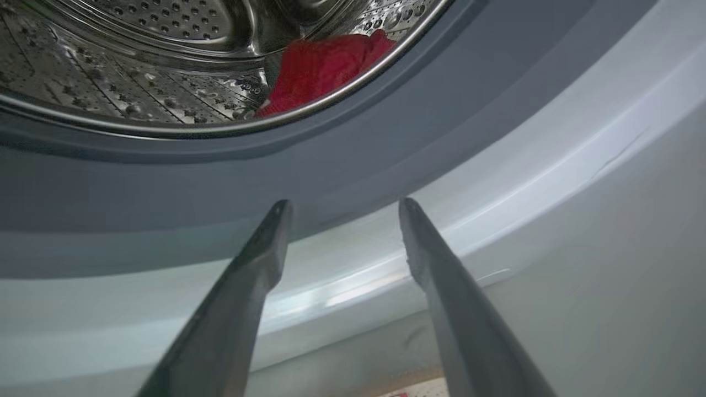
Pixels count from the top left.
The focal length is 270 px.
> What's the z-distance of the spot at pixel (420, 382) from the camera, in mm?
Estimated at 251 mm.
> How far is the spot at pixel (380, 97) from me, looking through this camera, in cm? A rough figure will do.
It's 18 cm away.
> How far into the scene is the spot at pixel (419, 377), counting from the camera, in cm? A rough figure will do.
It's about 25 cm away.
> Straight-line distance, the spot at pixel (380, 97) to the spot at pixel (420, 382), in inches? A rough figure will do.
approx 10 in
